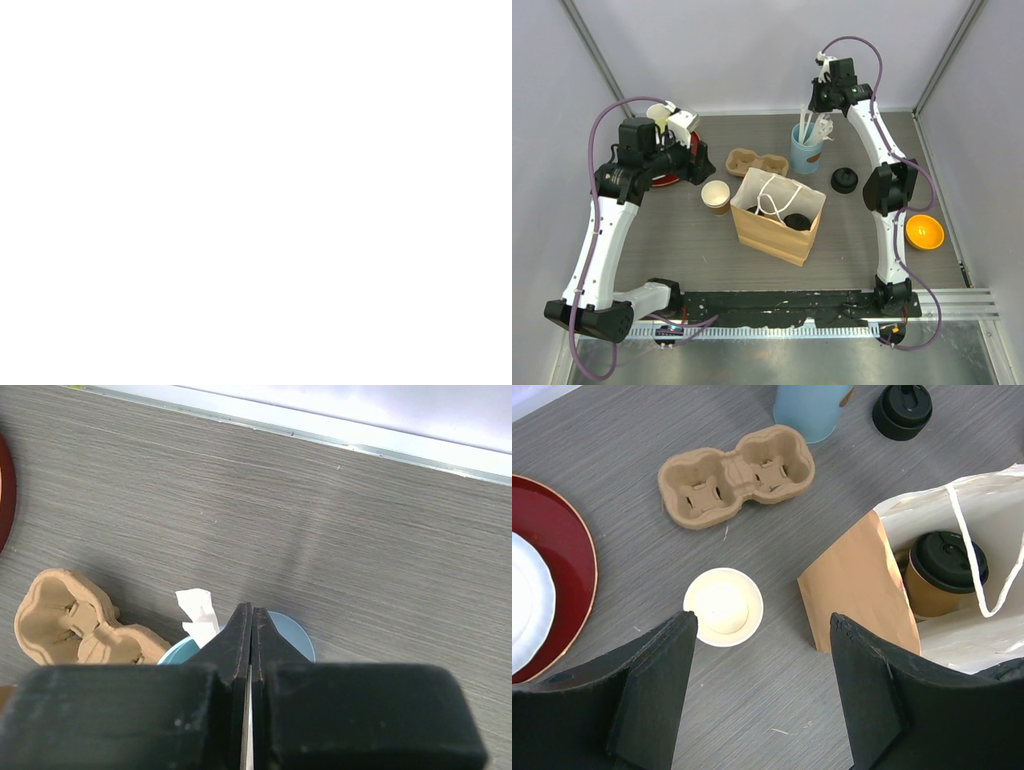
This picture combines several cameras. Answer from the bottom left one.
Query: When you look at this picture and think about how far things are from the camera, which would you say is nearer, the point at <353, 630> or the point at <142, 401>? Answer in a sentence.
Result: Checking the point at <353, 630> against the point at <142, 401>, the one with less depth is the point at <353, 630>.
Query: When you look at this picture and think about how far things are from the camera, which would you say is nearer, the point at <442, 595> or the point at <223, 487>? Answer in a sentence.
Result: Checking the point at <442, 595> against the point at <223, 487>, the one with less depth is the point at <442, 595>.
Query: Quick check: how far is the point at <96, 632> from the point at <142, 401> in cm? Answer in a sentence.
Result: The vector from the point at <96, 632> to the point at <142, 401> has a length of 28.5 centimetres.
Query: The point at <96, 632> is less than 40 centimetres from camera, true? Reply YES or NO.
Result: YES
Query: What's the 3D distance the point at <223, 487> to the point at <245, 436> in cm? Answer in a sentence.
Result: From the point at <223, 487> to the point at <245, 436> it is 6.2 centimetres.
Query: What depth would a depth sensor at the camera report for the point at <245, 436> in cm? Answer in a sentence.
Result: The point at <245, 436> appears at a camera distance of 35.3 centimetres.
